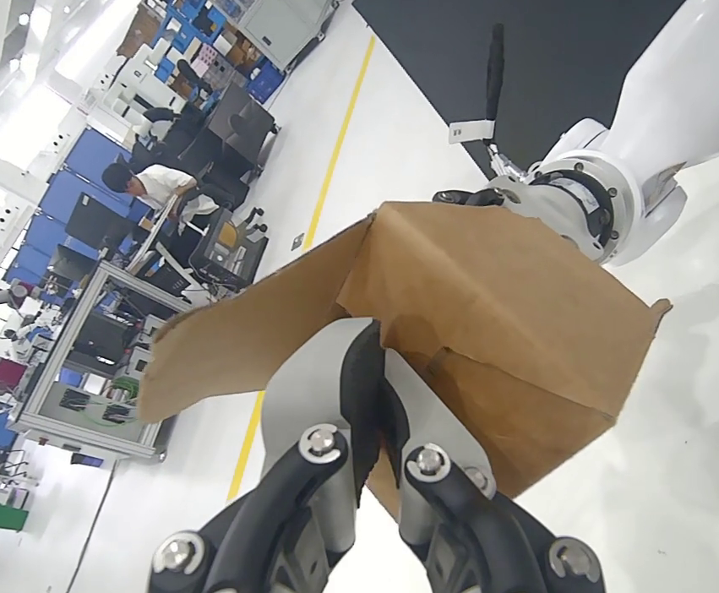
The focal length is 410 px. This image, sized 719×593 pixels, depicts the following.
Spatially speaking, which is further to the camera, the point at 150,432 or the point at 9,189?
the point at 9,189

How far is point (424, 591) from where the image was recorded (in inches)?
15.99

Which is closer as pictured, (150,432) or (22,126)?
(150,432)

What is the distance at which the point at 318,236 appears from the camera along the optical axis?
268.5cm

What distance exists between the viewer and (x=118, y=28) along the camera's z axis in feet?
24.252

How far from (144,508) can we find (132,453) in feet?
1.319

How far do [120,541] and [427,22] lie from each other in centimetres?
346.3

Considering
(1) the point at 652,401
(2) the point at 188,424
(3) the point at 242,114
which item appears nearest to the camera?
(1) the point at 652,401

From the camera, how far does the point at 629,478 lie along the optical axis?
1.072 ft

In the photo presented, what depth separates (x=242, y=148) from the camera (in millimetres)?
4361

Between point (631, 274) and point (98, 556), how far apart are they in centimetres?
393.9

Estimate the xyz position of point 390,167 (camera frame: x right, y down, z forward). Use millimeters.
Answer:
(182, -739, 2447)

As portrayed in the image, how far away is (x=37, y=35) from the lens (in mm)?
6887

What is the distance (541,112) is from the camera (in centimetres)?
108.7

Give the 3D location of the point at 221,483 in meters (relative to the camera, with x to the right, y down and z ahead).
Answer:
(-0.754, 1.009, 2.090)

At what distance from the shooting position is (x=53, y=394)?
2.580 meters

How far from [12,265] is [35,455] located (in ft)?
10.443

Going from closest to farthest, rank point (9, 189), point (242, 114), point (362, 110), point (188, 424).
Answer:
point (188, 424), point (362, 110), point (242, 114), point (9, 189)

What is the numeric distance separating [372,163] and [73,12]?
7.565m

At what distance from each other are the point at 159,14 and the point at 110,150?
2403 millimetres

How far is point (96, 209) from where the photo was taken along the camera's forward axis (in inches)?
109.78

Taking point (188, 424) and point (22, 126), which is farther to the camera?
point (22, 126)

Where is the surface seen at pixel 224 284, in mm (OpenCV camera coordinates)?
(-1027, -91, 3145)
